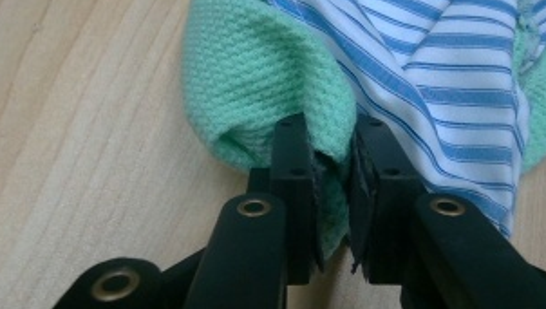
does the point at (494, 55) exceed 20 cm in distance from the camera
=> no
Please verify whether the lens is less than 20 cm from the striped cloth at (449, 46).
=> yes
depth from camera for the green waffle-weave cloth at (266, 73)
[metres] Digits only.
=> 0.09
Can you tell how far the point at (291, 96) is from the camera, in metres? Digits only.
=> 0.09
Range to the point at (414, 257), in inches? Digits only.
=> 3
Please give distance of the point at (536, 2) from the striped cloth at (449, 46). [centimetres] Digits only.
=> 5
